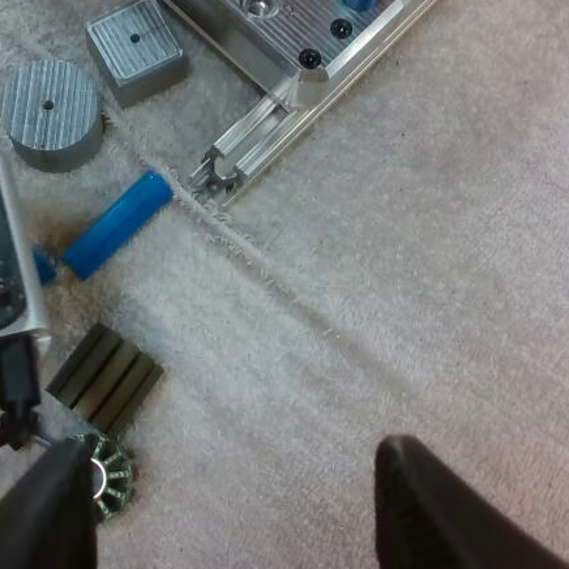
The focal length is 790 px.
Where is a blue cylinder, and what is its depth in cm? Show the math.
Position in the image: (144, 200)
Opposite edges: (70, 269), (164, 180)
Size in the image = √((164 − 70)² + (269 − 180)²) = 129 px
Real size ≈ 6.5 cm
Distance from the camera = focal length × real size / size in the image = 790 × 6.5 / 129 = 39.8 cm
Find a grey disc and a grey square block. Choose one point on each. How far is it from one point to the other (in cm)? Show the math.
Grey disc: pixel (50, 108), depth ≈ 40.0 cm
Grey square block: pixel (137, 52), depth ≈ 40.3 cm
Difference across the image ≈ 5.2 cm
Depth difference = 40.3 − 40.0 = 0.3 cm
Total distance = √(difference across the image² + depth difference²) = √(5.2² + 0.3²) = 5.2 cm
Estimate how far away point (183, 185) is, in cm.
41.6
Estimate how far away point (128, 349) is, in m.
0.358
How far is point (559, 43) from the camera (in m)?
0.442
